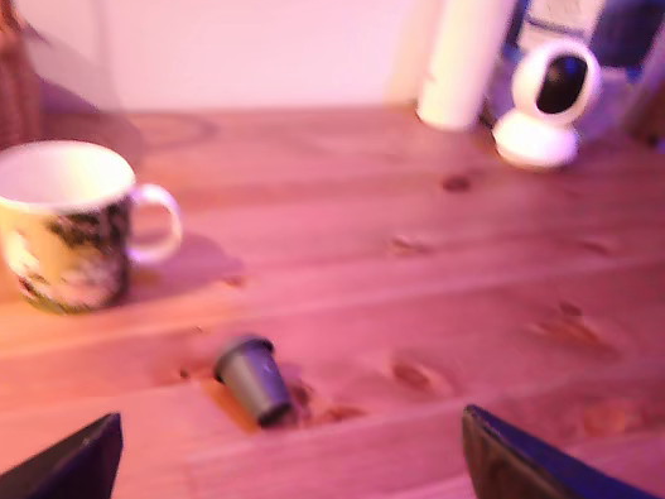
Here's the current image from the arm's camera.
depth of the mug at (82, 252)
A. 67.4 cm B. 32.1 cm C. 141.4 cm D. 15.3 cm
B
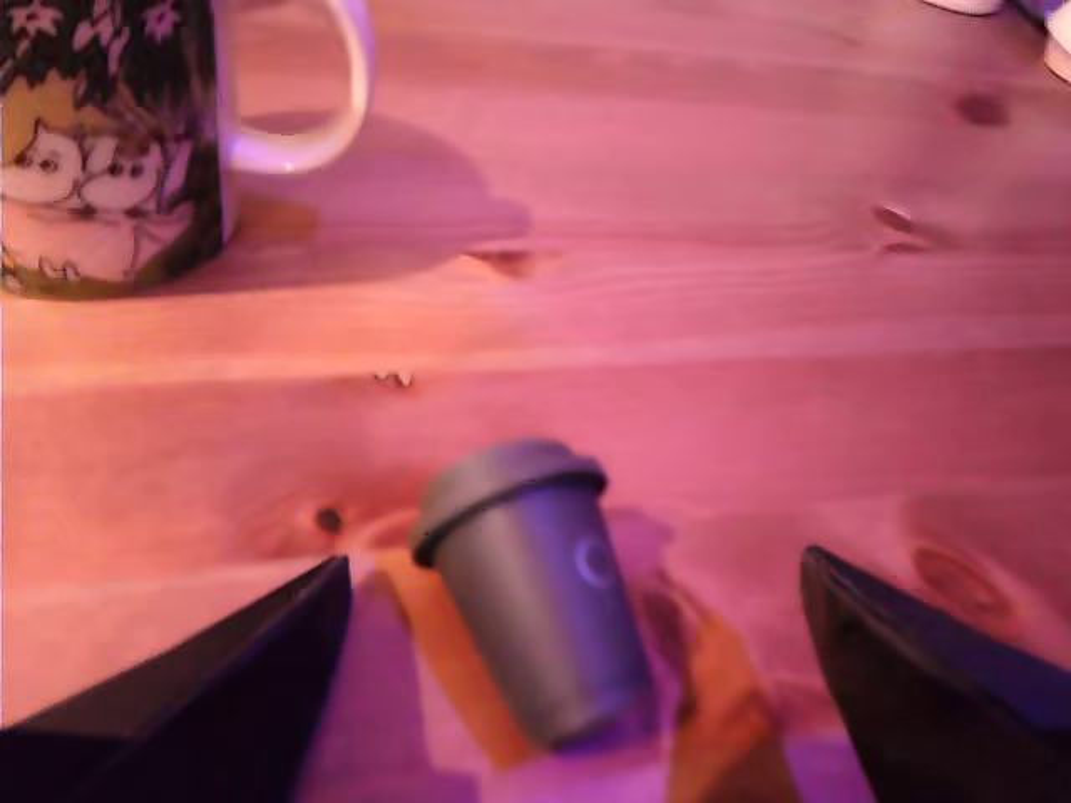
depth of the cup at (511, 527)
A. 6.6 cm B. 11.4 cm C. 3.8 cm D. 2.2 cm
B
